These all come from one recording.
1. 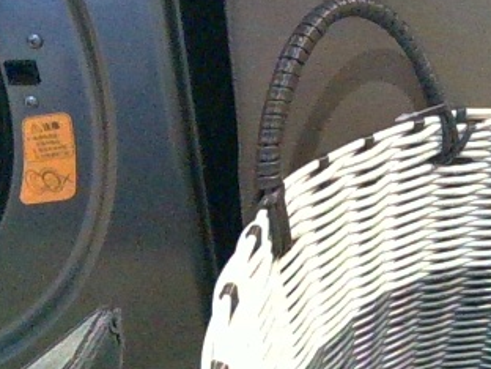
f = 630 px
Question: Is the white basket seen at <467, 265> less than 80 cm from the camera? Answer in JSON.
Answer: {"estimate": true}

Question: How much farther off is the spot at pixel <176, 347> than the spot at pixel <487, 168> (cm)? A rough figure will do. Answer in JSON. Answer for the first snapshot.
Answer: {"estimate_cm": 10}

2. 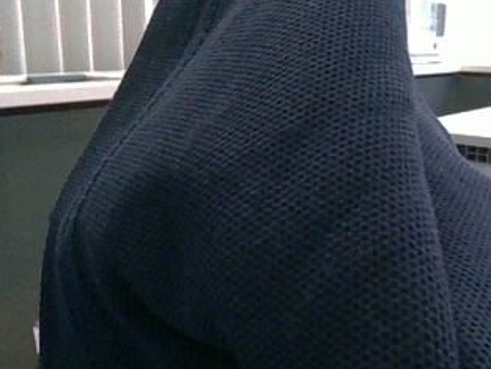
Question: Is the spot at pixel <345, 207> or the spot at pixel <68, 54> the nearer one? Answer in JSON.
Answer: {"estimate": "spot at pixel <345, 207>"}

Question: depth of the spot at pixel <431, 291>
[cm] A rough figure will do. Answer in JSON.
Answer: {"estimate_cm": 6}

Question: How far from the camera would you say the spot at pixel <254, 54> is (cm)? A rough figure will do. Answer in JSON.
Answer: {"estimate_cm": 8}

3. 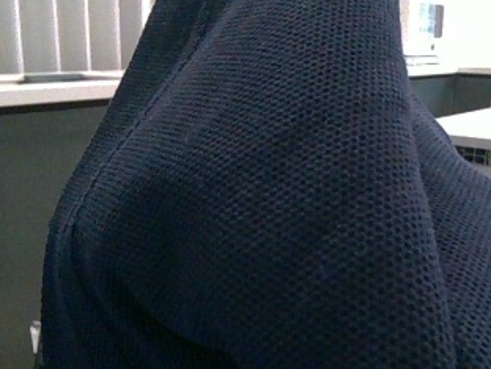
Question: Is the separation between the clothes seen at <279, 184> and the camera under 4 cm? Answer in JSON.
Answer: {"estimate": false}

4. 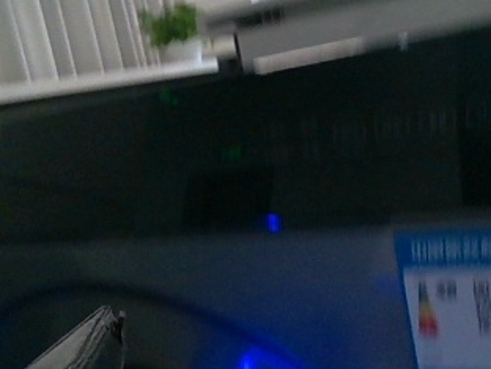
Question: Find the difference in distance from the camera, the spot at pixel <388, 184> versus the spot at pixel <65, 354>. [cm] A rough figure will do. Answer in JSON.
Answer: {"estimate_cm": 20}

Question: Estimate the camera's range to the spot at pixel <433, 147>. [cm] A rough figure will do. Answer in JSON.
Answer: {"estimate_cm": 27}

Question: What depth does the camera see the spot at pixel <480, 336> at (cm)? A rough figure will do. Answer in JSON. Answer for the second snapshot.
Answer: {"estimate_cm": 6}

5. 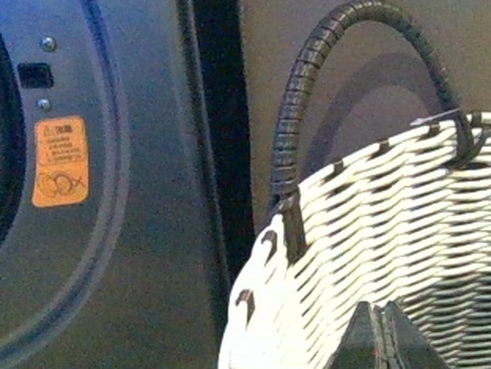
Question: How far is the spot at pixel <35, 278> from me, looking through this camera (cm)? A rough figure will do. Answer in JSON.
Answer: {"estimate_cm": 46}

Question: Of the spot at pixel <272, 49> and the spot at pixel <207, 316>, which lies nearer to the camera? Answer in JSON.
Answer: {"estimate": "spot at pixel <272, 49>"}

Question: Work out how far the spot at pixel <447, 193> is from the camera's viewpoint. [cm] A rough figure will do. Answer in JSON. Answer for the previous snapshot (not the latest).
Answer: {"estimate_cm": 27}

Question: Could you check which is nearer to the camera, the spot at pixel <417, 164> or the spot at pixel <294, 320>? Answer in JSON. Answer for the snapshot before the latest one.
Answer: {"estimate": "spot at pixel <417, 164>"}

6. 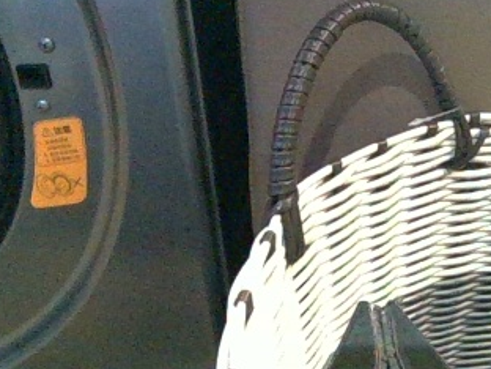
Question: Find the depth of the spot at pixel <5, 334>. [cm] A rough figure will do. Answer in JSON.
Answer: {"estimate_cm": 50}

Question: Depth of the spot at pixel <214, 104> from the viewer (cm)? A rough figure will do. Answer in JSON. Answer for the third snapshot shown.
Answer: {"estimate_cm": 8}

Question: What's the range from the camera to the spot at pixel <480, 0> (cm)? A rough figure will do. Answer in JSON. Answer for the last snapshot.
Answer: {"estimate_cm": 34}

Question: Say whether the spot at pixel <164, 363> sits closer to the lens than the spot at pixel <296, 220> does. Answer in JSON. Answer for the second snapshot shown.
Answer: {"estimate": false}

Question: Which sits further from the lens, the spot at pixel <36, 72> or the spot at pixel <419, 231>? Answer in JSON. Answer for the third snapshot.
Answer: {"estimate": "spot at pixel <36, 72>"}

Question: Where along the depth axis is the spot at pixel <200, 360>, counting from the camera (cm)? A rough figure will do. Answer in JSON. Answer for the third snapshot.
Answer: {"estimate_cm": 8}

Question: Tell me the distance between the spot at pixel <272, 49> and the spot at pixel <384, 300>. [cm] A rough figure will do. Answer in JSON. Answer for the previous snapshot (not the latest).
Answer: {"estimate_cm": 17}

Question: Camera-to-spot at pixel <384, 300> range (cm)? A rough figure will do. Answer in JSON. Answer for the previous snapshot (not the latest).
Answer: {"estimate_cm": 39}

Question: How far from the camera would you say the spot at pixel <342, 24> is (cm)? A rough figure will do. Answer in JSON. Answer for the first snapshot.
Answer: {"estimate_cm": 36}

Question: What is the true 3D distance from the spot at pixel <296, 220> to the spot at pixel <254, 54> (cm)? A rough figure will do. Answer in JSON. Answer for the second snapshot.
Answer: {"estimate_cm": 3}

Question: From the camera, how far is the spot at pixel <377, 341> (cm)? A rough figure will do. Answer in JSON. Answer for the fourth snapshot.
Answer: {"estimate_cm": 31}

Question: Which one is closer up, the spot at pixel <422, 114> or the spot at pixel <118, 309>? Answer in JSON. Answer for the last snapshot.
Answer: {"estimate": "spot at pixel <422, 114>"}

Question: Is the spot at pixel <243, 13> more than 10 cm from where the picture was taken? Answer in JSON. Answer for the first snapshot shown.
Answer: {"estimate": true}

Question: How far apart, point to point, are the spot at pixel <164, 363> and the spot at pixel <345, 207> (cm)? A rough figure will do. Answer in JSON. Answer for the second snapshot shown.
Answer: {"estimate_cm": 4}

